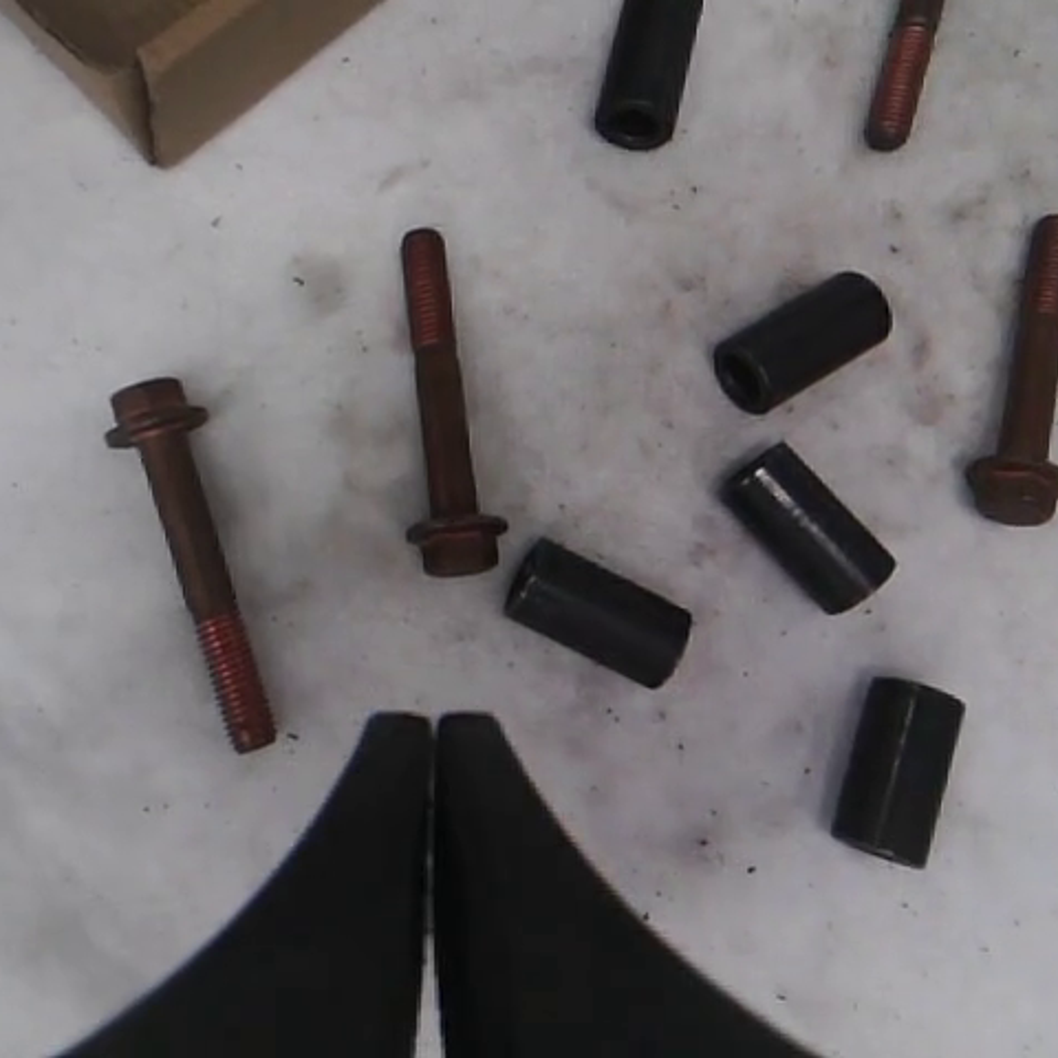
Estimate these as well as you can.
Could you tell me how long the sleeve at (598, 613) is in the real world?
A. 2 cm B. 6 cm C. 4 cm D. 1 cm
C
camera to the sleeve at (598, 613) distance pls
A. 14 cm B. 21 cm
B
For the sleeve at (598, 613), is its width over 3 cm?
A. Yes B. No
B
